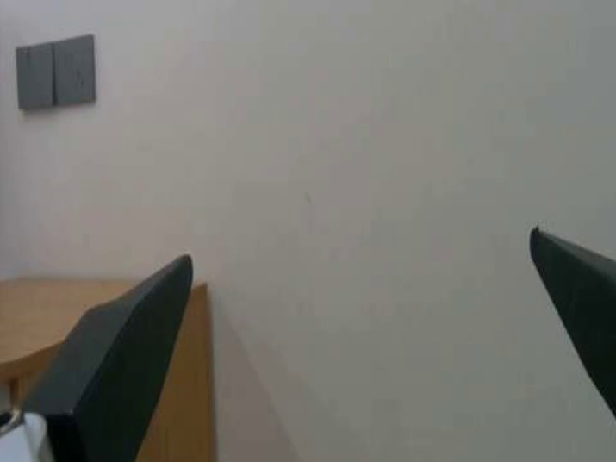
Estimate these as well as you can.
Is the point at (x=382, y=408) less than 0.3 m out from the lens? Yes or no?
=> No.
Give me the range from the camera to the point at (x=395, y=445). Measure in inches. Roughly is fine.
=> 24 in.
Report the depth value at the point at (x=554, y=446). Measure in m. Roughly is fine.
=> 0.55 m.
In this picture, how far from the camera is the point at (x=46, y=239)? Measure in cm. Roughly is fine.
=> 81 cm.
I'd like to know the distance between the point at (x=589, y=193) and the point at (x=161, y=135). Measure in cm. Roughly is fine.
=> 65 cm.
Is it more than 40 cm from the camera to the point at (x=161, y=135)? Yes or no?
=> Yes.
